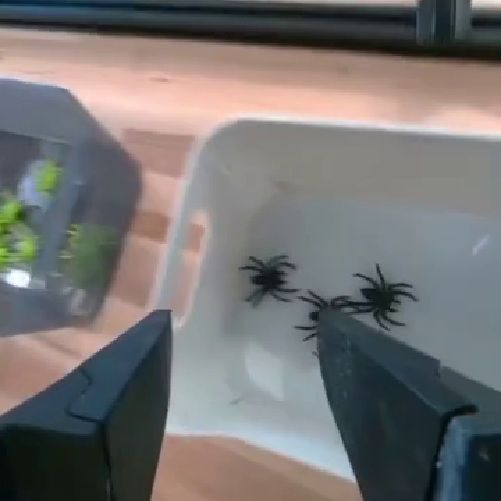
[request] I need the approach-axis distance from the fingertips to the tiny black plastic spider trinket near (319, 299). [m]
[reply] Approximately 0.126 meters
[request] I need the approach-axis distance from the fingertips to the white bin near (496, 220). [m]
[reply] Approximately 0.118 meters
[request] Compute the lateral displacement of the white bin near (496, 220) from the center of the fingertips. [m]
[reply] 0.132 meters right
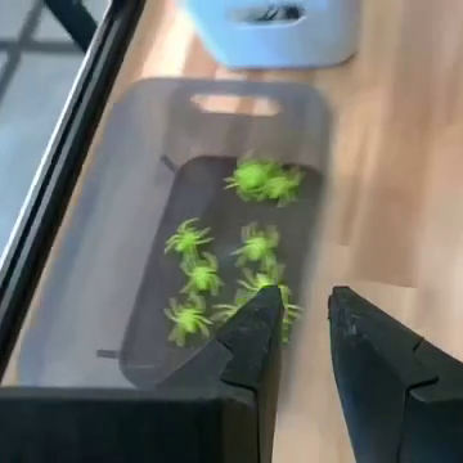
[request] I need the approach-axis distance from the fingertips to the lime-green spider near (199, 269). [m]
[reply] Approximately 0.173 meters
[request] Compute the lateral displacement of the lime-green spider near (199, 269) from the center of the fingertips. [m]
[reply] 0.061 meters left
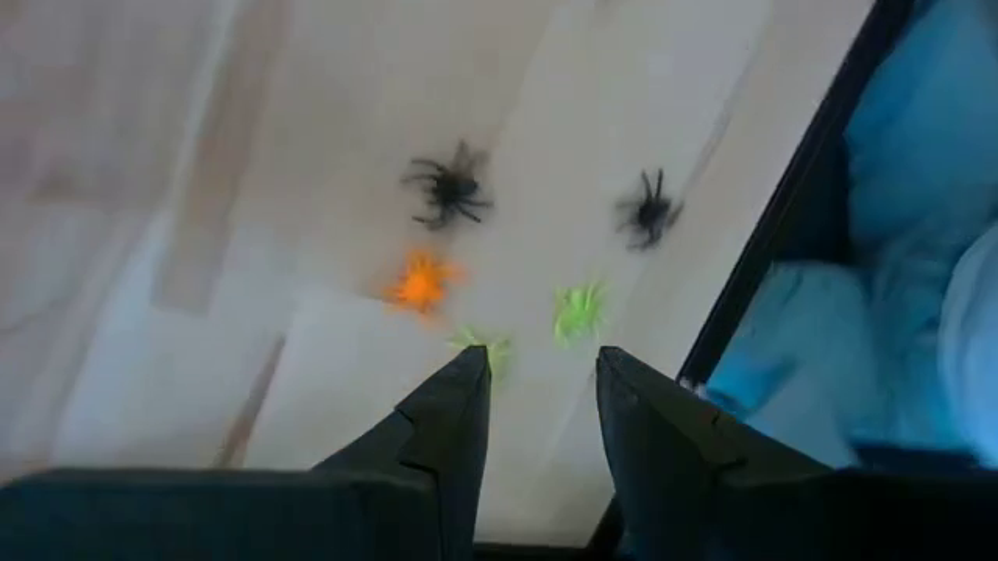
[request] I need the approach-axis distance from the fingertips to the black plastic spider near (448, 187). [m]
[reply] Approximately 0.094 meters
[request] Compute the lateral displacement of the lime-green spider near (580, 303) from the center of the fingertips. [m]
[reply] 0.025 meters right
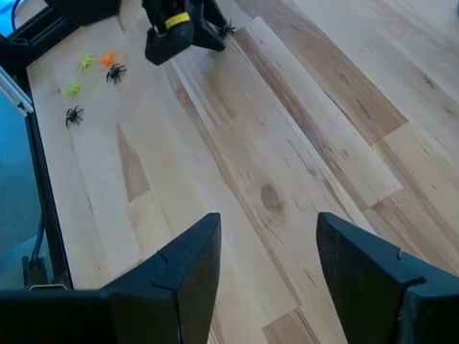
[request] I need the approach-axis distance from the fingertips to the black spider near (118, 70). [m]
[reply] Approximately 0.386 meters
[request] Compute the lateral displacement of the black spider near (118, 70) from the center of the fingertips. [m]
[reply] 0.199 meters left
